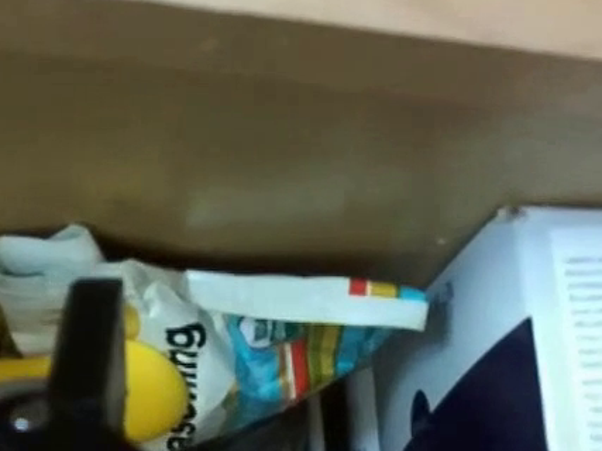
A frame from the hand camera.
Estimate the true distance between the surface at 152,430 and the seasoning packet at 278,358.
34mm
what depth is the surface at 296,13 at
136mm
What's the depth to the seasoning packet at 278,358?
249mm
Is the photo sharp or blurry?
It is somewhat blurry, with soft detail overall.
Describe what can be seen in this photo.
A crinkled, mostly white packet with colourful stripes lies at the lower left, next to a wall or panel in brownish tones. On the right is a white box with a dark area and fine print on it. A dark, blurry object, likely part of the gripper, and a rounded yellow shape appear at the lower left.
